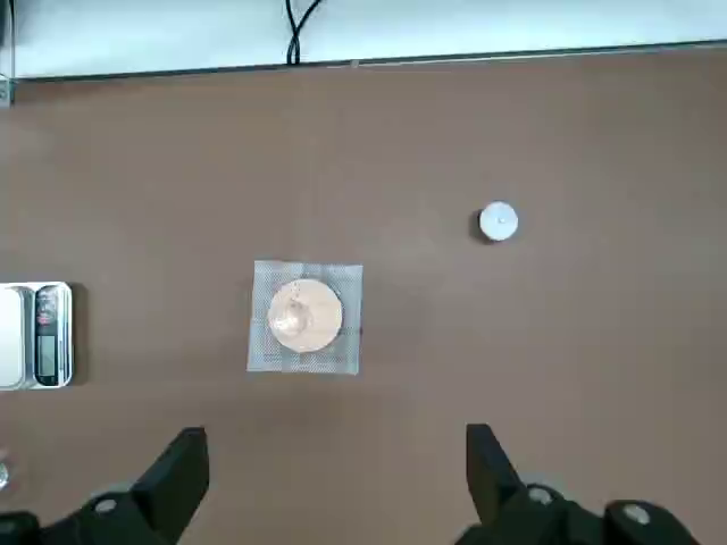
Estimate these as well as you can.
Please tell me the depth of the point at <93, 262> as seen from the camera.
0.636 meters
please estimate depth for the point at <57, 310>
0.611 meters
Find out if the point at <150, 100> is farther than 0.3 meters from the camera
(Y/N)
Y
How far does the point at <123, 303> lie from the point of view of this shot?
0.633 meters
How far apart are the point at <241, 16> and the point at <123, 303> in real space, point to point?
0.462 meters
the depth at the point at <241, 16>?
0.658 meters
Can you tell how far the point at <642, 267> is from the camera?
0.625 meters
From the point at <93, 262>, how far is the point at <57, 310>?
0.080 meters
